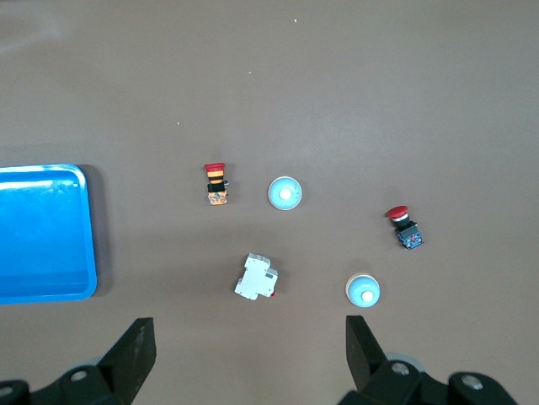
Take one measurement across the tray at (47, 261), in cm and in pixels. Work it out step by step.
Physical span ≈ 26.3 cm
Edge pixels: (41, 166), (49, 301)
Apparent span = √((49 - 41)² + (301 - 166)²) = 135 px
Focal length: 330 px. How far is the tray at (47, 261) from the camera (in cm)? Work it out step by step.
Distance from the camera = focal length · physical span / apparent span = 330 · 26.3 / 135 = 64.3 cm
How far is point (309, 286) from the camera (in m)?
0.651
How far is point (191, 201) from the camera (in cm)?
64.0
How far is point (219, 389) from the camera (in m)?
0.673
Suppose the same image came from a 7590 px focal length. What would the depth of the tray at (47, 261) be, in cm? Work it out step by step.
Distance from the camera = focal length · physical span / apparent span = 7590 · 26.3 / 135 = 1478.6 cm
